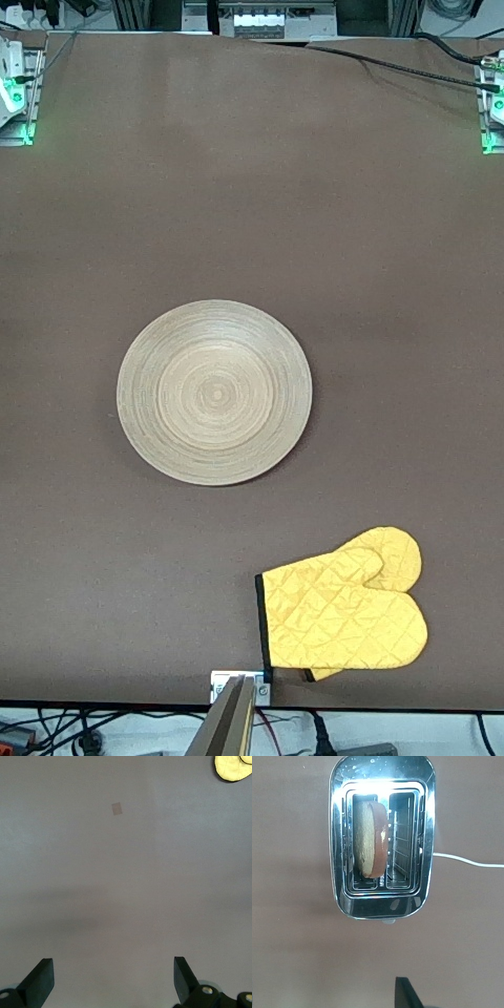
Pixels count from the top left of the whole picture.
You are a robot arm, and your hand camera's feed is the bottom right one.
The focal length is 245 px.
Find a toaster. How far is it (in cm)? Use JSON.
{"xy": [383, 904], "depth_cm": 38.4}
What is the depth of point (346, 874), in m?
0.37
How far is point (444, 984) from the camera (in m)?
0.65
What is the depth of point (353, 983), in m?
0.64
